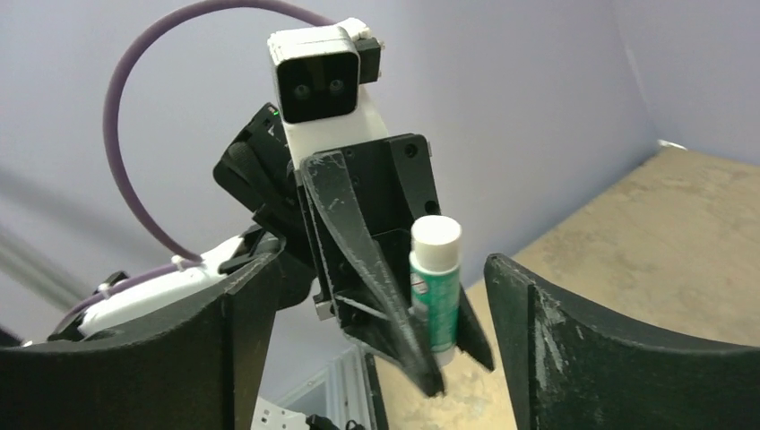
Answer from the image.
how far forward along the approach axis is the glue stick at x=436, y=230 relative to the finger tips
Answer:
about 1.6 centimeters
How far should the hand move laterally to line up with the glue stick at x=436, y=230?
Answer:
right: 2.1 centimeters
